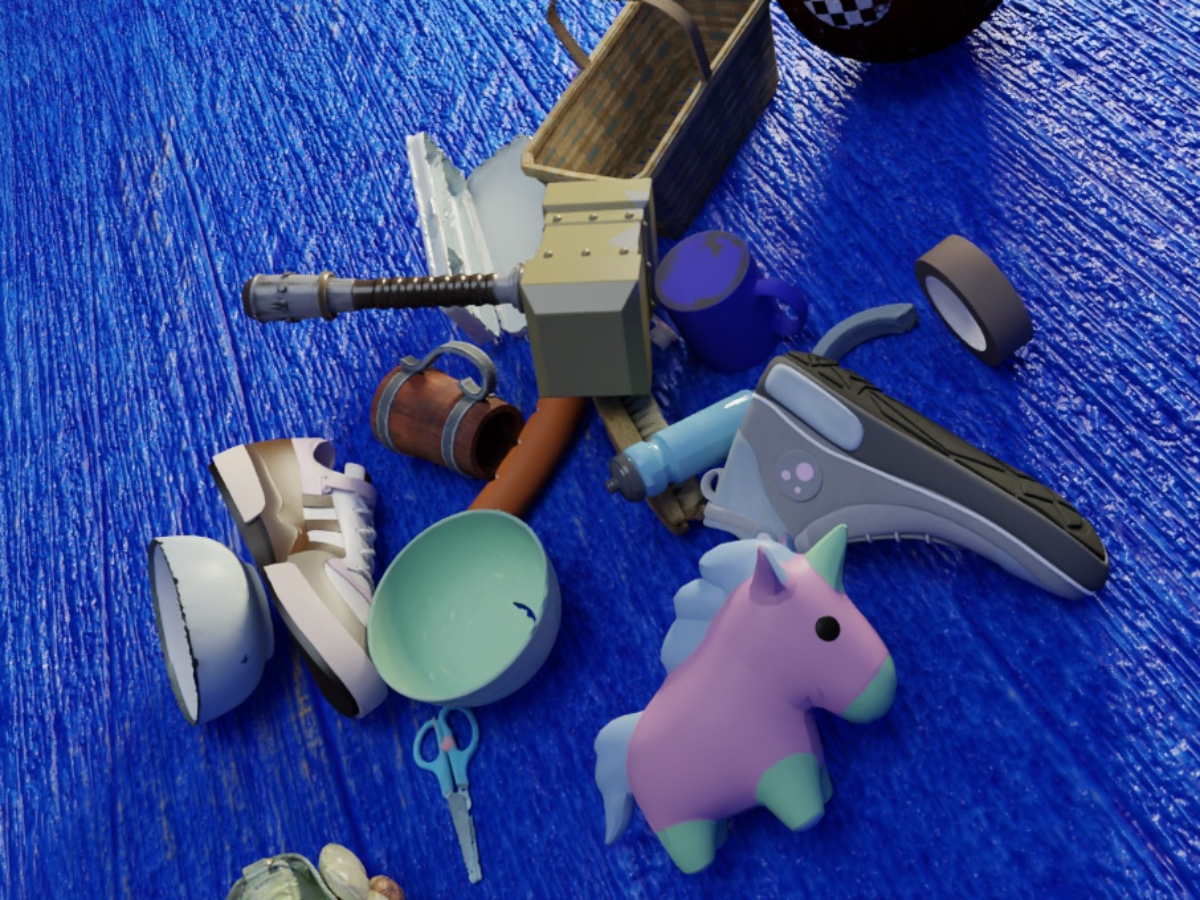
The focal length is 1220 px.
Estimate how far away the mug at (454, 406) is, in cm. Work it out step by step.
Opposite edges: (381, 379), (523, 427)
Real size parallel to the image plane ≈ 12.4 cm
Size in the image = √((523 - 381)² + (427 - 379)²) = 150 px
Distance = focal length · real size / size in the image = 1220 · 12.4 / 150 = 100.9 cm
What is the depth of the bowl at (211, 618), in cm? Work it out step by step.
Opposite edges: (184, 535), (220, 716)
Real size parallel to the image plane ≈ 14.9 cm
Size in the image = √((220 - 184)² + (716 - 535)²) = 185 px
Distance = focal length · real size / size in the image = 1220 · 14.9 / 185 = 98.3 cm
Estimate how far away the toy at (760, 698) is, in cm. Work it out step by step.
Opposite edges: (846, 526), (665, 850)
Real size parallel to the image plane ≈ 22.8 cm
Size in the image = √((846 - 665)² + (850 - 526)²) = 371 px
Distance = focal length · real size / size in the image = 1220 · 22.8 / 371 = 75.0 cm
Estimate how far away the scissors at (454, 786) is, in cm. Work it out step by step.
Opposite edges: (467, 709), (469, 881)
Real size parallel to the image plane ≈ 12.3 cm
Size in the image = √((469 - 467)² + (881 - 709)²) = 172 px
Distance = focal length · real size / size in the image = 1220 · 12.3 / 172 = 87.2 cm
